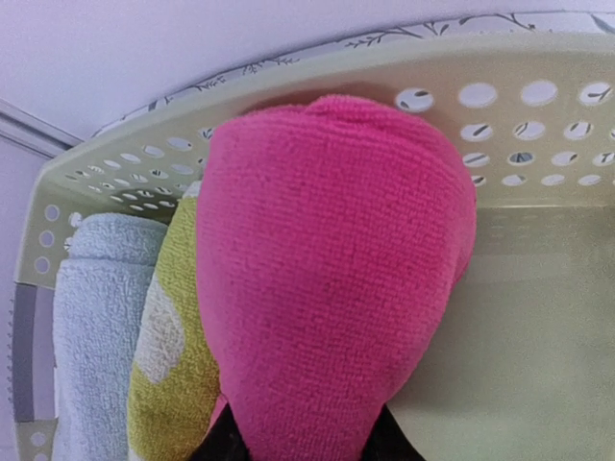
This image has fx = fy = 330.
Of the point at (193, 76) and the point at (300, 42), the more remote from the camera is the point at (193, 76).
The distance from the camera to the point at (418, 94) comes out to 6.6 cm.
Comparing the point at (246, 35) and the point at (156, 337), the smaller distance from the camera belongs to the point at (156, 337).
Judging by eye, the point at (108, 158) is 11.6 cm from the camera.
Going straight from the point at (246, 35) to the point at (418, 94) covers 15.6 cm.
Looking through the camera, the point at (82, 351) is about 11.1 cm away.
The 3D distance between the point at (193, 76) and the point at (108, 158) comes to 13.1 cm.
